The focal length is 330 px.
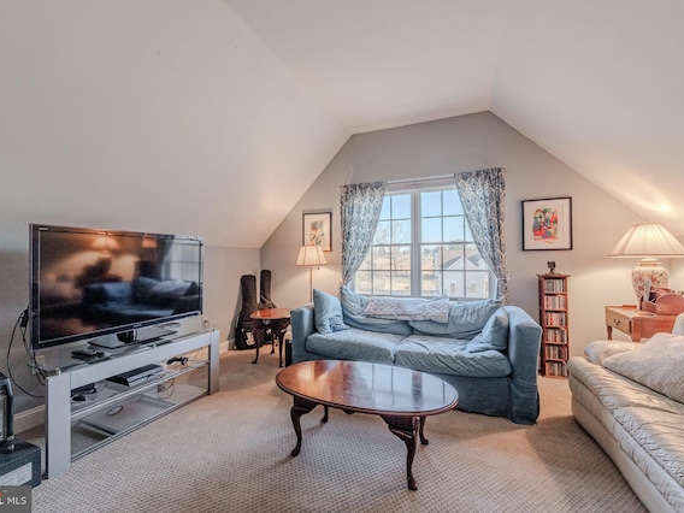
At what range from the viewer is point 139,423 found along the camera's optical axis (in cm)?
233

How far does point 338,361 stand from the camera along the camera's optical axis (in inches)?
100

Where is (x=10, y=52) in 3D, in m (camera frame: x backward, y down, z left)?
(-1.53, -0.97, 1.59)

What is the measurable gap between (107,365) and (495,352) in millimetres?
2799

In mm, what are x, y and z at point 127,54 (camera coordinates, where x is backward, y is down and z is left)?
(-1887, -1179, 1260)

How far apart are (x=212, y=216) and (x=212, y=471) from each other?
2.54m

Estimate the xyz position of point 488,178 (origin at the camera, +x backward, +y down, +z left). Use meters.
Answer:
(-3.74, -0.87, -1.64)

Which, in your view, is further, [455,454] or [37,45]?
[455,454]

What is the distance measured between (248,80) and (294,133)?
3.15 ft

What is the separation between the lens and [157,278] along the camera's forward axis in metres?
2.68

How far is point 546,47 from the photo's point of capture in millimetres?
2152

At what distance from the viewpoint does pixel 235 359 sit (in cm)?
390

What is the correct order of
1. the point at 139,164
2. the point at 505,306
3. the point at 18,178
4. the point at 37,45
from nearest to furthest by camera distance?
the point at 37,45
the point at 18,178
the point at 139,164
the point at 505,306

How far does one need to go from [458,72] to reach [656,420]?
282cm

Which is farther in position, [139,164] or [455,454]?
[139,164]

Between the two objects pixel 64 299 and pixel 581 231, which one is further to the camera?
pixel 581 231

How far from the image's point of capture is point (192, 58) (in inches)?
85.1

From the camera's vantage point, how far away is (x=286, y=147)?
142 inches

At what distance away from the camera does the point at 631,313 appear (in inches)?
114

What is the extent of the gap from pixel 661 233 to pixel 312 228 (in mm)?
3594

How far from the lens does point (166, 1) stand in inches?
71.8

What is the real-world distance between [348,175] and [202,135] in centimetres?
214

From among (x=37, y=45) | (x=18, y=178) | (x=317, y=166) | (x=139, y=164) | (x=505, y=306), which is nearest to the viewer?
(x=37, y=45)
